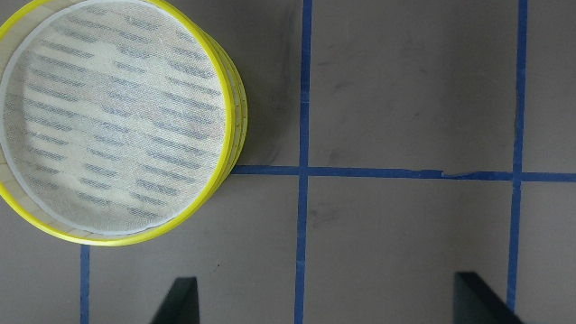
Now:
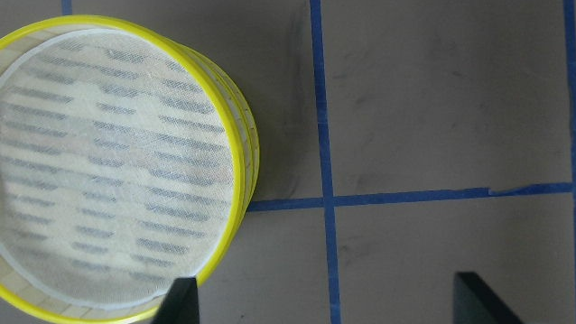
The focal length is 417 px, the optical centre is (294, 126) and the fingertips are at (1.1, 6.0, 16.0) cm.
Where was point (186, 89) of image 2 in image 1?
[191, 56]
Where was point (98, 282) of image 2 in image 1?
[100, 213]
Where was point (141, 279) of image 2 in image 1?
[136, 214]
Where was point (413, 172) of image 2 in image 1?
[378, 152]
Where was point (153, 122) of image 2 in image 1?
[160, 81]
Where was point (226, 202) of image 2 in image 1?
[215, 154]
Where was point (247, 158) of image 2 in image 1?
[237, 119]
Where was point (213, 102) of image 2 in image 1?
[215, 68]
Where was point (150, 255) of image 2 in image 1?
[146, 194]
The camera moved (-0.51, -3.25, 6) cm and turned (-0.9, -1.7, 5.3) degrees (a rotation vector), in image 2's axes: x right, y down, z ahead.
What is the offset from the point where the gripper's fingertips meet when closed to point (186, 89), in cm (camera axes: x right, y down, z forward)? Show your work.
Same point in image 1: (191, 56)
Lens distortion: small
Corrected for the turn = (191, 56) rotated by (0.9, 1.7, -5.3) degrees = (197, 59)
Disparity in y = 59 - 89 = -30 px
Pixels from centre = 59 - 126 = -67 px
Depth = (focal length * move down - pixels from centre * move ahead) / disparity = (417 * (-3.25) - (-67) * 6) / (-30) = (-1355.25 - (-402)) / (-30) = -953.25 / (-30) = 31.8 cm
Right of the camera = (x - centre x) * depth / focal length = (186 - 294) * 31.8 / 417 = -8.2 cm
Down from the camera = (y - centre y) * depth / focal length = (89 - 126) * 31.8 / 417 = -2.8 cm
Offset = (right, down, depth) - fingertips = (-8.2, -2.8, 31.8) - (1.1, 6.0, 16.0) = (-9.3, -8.8, 15.8) cm
Between the fingers? no
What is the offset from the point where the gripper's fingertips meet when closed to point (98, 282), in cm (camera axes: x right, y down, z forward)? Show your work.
Same point in image 1: (100, 213)
Lens distortion: small
Corrected for the turn = (100, 213) rotated by (0.9, 1.7, -5.3) degrees = (124, 222)
Disparity in y = 222 - 282 = -60 px
Pixels from centre = 222 - 126 = 96 px
Depth = (focal length * move down - pixels from centre * move ahead) / disparity = (417 * (-3.25) - 96 * 6) / (-60) = (-1355.25 - 576) / (-60) = -1931.25 / (-60) = 32.2 cm
Right of the camera = (x - centre x) * depth / focal length = (98 - 294) * 32.2 / 417 = -15.1 cm
Down from the camera = (y - centre y) * depth / focal length = (282 - 126) * 32.2 / 417 = 12.0 cm
Offset = (right, down, depth) - fingertips = (-15.1, 12.0, 32.2) - (1.1, 6.0, 16.0) = (-16.2, 6.0, 16.2) cm
Between the fingers? no
